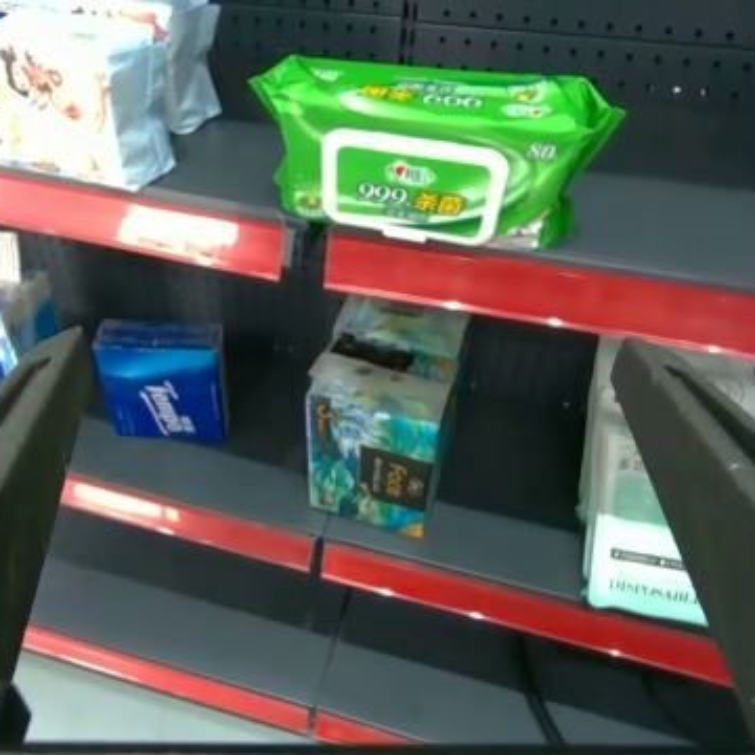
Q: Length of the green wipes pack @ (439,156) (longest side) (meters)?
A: 0.183 meters.
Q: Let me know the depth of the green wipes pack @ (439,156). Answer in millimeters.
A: 417 millimeters.
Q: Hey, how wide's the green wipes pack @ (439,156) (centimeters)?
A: 10.5 centimeters.
